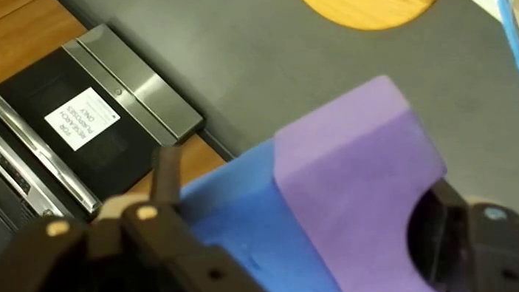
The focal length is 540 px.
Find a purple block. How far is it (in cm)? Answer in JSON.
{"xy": [359, 166], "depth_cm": 13.3}
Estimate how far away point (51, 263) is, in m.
0.10
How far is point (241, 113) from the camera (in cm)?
235.7
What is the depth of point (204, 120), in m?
2.57
